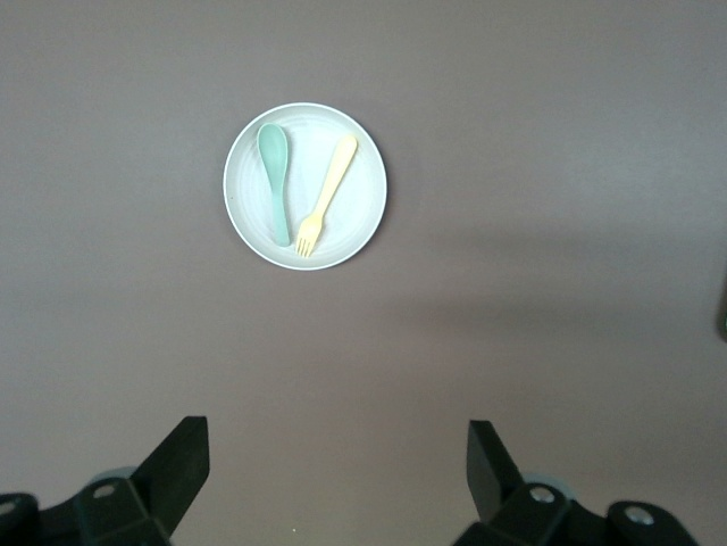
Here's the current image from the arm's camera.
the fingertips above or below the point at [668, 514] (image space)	above
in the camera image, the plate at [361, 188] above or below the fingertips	above
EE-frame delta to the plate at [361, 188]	right: 0 cm, up: 14 cm and forward: 40 cm
